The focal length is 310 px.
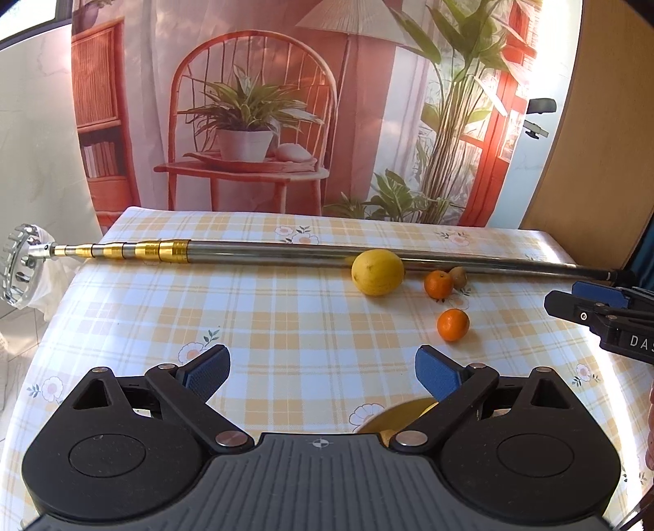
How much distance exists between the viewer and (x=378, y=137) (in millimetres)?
685

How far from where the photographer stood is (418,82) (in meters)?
0.58

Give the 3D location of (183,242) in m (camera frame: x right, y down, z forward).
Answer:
(-0.174, -0.041, 0.360)

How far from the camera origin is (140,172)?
699 millimetres

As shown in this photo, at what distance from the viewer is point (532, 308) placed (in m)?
0.37

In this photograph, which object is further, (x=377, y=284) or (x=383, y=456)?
(x=377, y=284)

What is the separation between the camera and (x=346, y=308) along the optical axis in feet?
1.13

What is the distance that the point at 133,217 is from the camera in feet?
1.49

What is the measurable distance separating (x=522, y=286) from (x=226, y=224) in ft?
1.57

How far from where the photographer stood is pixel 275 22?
1.599 feet

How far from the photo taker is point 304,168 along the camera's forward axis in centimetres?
73.7

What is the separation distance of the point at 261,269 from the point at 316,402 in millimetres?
187

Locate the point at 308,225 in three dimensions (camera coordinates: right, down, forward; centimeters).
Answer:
(-2.0, -7.8, 47.5)

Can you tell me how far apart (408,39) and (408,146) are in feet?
0.91

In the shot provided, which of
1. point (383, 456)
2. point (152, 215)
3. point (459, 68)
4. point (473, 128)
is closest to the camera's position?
point (383, 456)

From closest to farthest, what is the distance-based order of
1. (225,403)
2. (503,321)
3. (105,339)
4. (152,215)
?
(225,403)
(105,339)
(503,321)
(152,215)

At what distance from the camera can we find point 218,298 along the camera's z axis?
1.094 feet

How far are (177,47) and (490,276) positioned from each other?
31.41 inches

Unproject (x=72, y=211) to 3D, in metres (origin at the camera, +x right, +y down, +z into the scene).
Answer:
(-0.918, -0.237, 0.836)

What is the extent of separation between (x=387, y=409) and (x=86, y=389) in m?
0.21

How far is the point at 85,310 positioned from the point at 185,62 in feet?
1.93

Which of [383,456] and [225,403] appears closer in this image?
[383,456]

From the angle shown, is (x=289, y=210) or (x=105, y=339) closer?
(x=105, y=339)
